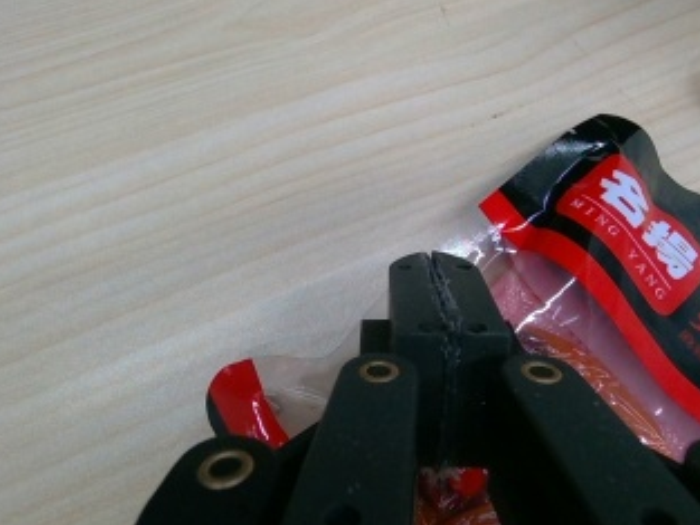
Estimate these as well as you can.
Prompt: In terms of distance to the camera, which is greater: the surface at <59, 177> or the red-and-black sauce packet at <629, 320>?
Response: surface at <59, 177>

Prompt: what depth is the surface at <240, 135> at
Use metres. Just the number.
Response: 0.163

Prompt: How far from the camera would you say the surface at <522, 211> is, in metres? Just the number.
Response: 0.126

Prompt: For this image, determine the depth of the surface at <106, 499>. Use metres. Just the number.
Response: 0.121

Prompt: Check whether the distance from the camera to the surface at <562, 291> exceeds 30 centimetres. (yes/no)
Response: No.

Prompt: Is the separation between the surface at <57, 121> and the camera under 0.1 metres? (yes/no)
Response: No.

